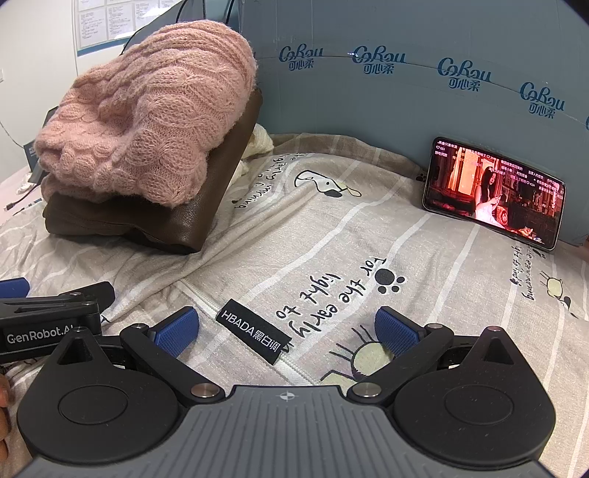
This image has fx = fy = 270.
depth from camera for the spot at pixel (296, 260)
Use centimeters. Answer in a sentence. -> The depth of the spot at pixel (296, 260) is 18.1 cm.
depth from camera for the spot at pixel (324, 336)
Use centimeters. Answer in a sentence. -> The depth of the spot at pixel (324, 336) is 13.6 cm.
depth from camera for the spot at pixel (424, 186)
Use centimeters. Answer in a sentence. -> The depth of the spot at pixel (424, 186) is 24.7 cm.
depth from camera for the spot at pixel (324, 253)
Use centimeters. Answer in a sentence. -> The depth of the spot at pixel (324, 253) is 18.5 cm.
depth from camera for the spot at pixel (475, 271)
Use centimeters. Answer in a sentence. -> The depth of the spot at pixel (475, 271) is 15.5 cm.
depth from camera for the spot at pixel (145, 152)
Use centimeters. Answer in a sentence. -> The depth of the spot at pixel (145, 152) is 13.1 cm.
